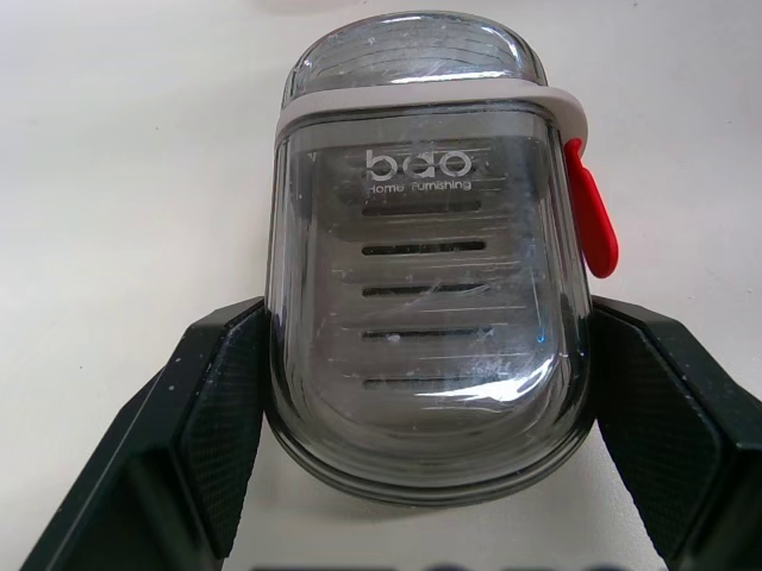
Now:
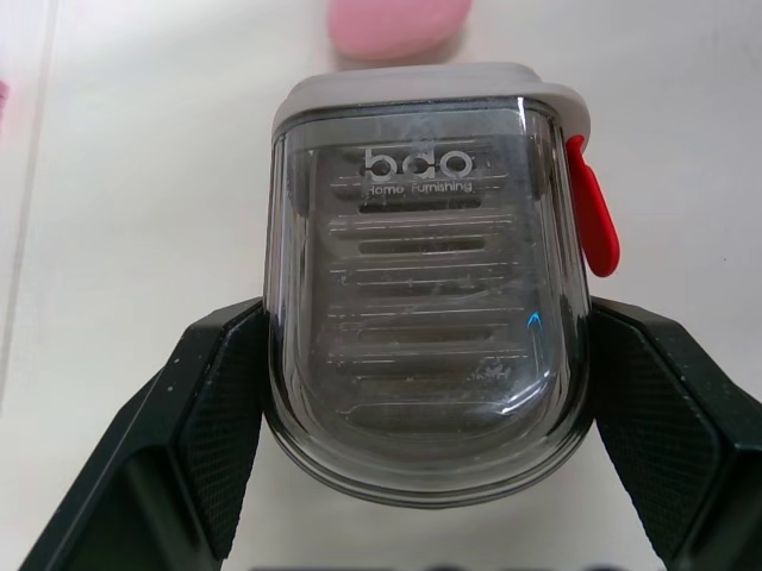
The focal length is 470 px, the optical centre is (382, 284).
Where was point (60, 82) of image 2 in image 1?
out of view
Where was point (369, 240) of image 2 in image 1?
moved
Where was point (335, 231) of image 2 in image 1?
moved
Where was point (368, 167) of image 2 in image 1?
moved
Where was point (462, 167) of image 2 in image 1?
moved
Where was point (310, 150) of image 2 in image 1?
moved
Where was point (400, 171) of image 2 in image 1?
moved
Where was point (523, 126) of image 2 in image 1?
moved
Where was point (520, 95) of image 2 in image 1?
moved
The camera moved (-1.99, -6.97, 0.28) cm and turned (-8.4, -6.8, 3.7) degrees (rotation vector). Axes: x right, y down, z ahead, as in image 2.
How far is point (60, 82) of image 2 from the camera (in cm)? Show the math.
In image 1: out of view, so can't triangulate
Estimated depth ~ 21.1 cm
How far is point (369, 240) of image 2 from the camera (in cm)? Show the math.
In image 1: it moved, so can't triangulate
Estimated depth ~ 9.3 cm
